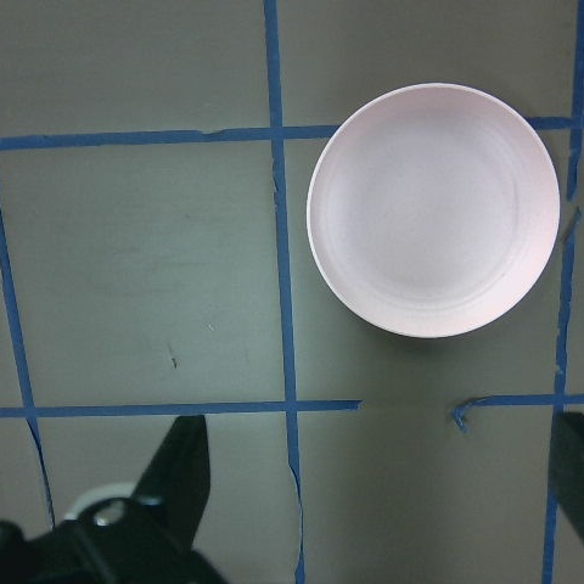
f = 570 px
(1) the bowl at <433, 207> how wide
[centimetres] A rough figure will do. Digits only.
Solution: 20
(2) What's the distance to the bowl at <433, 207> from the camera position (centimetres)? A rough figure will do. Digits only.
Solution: 46
